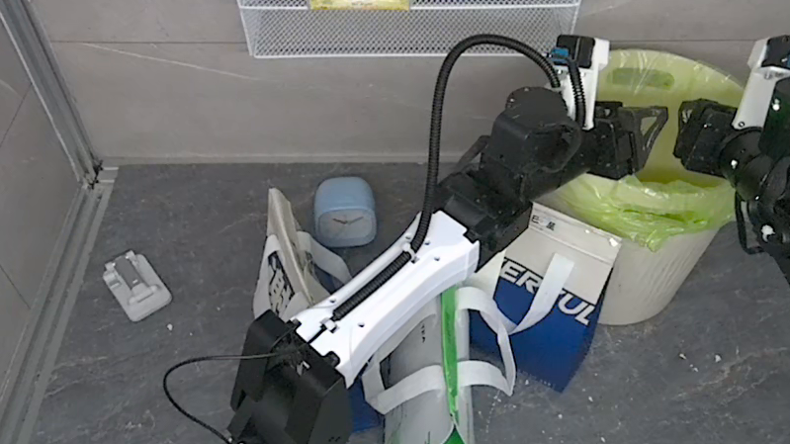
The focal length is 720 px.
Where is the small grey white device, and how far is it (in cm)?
(131, 280), 105.8 cm
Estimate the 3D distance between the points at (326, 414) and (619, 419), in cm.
52.8
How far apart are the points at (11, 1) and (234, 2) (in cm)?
35.3
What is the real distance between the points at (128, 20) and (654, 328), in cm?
88.4
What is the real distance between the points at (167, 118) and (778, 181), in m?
0.919
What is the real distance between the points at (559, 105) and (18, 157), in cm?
81.7
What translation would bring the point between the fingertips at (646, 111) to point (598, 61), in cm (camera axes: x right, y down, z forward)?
-7.5, -3.7, -7.8
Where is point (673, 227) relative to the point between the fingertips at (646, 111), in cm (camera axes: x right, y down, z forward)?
3.6, 12.9, 1.5
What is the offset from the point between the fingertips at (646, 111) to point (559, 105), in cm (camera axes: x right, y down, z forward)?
-12.8, 1.6, -14.1
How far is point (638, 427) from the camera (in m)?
0.933
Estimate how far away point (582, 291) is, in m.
0.827
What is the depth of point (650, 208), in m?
0.798
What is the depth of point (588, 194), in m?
0.834
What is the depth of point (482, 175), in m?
0.702
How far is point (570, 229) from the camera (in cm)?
80.5
